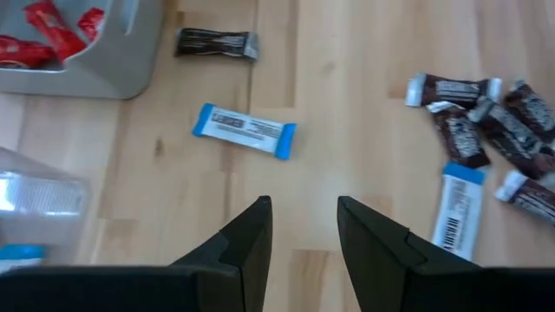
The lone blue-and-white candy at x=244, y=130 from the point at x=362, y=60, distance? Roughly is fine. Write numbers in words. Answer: fourteen centimetres
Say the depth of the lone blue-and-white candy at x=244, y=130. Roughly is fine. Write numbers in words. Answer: twenty-five centimetres
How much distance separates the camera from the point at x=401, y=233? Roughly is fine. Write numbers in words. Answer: seven centimetres
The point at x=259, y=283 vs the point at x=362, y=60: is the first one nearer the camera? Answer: yes
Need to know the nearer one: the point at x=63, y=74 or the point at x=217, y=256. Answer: the point at x=217, y=256
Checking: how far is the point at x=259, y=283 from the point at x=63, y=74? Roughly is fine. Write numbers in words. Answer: twenty-five centimetres
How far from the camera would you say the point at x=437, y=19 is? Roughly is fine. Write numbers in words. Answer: twenty-eight centimetres
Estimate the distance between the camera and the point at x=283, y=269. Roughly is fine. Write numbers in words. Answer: twenty-three centimetres
